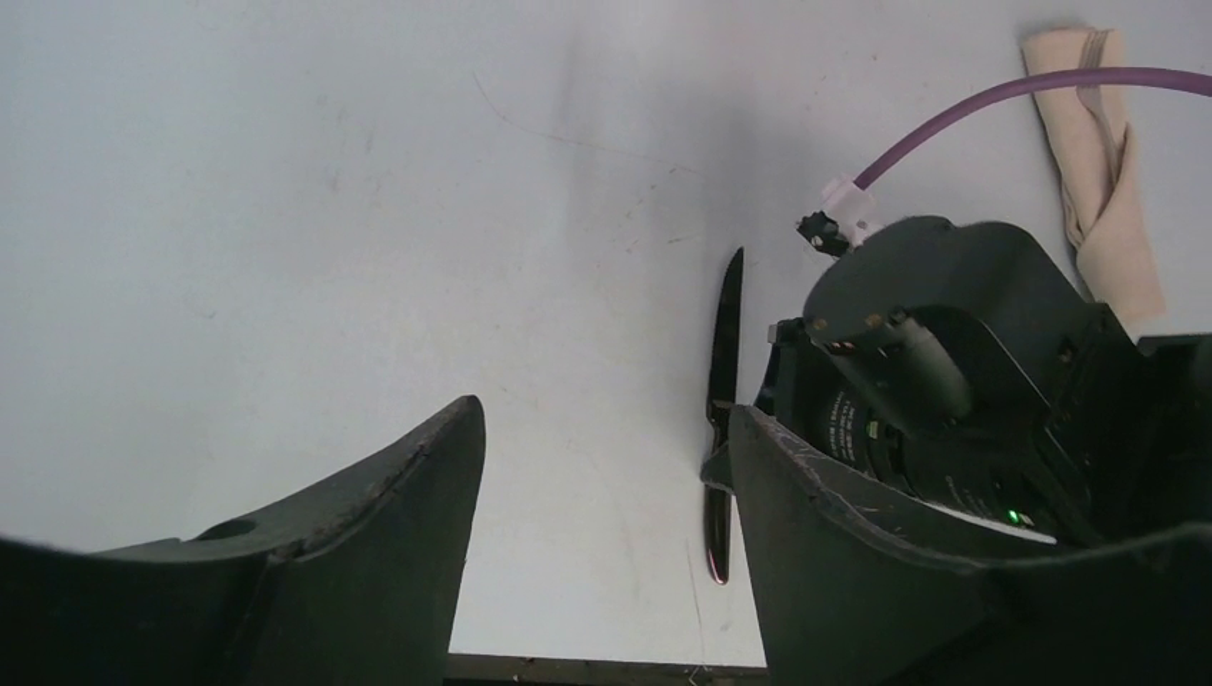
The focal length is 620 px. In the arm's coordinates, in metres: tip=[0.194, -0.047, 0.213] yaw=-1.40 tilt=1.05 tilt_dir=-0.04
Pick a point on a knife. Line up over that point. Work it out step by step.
Knife: at (725, 343)
Going straight down, the gripper lands at: (478, 422)
Offset right in the image ~ 0.158 m
Offset up in the image ~ 0.051 m
Image right, in the arm's axes = (cos(yaw), sin(yaw)) = (cos(-1.40), sin(-1.40)) = (0.170, -0.985)
Image up, in the arm's axes = (-sin(yaw), cos(yaw)) = (0.985, 0.170)
Move = offset right * image right + offset up * image up = 0.158 * (0.170, -0.985) + 0.051 * (0.985, 0.170) = (0.077, -0.147) m
Target = tip + move = (0.194, -0.047) + (0.077, -0.147) = (0.271, -0.194) m
Length of the move = sqrt(0.077**2 + (-0.147)**2) = 0.166 m
Lined up to begin with (within 0.02 m)? 0.166 >= 0.02, so no
